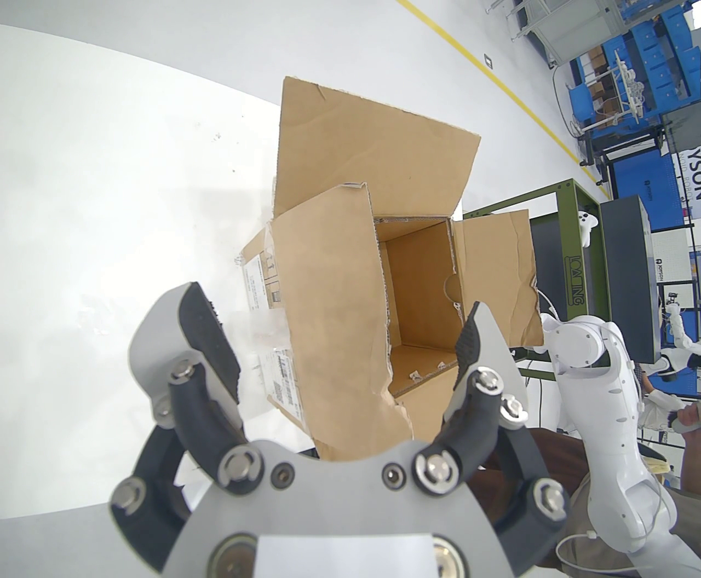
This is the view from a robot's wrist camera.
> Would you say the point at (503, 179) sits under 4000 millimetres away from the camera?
Yes.
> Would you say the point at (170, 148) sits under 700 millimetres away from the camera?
Yes.
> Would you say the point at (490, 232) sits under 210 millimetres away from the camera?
No.
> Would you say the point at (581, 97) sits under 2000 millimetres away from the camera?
No.
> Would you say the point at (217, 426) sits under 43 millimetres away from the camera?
No.
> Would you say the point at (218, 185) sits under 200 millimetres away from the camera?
No.
